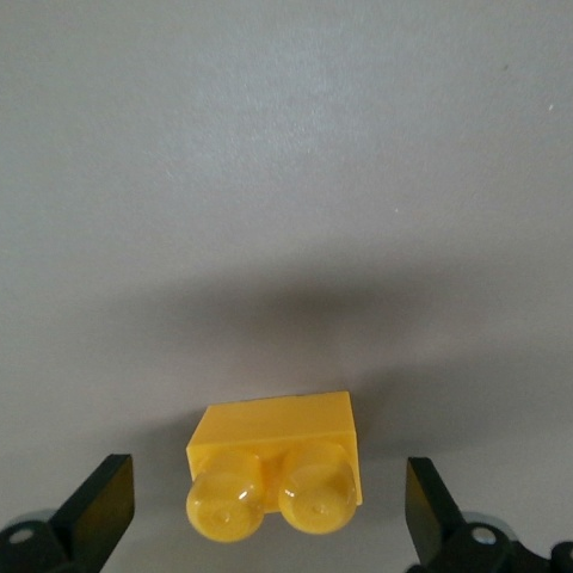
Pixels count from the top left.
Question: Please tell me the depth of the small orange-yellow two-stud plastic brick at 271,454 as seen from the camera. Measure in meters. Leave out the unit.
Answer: 0.171

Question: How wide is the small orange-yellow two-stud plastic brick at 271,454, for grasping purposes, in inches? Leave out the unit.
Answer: 2.4

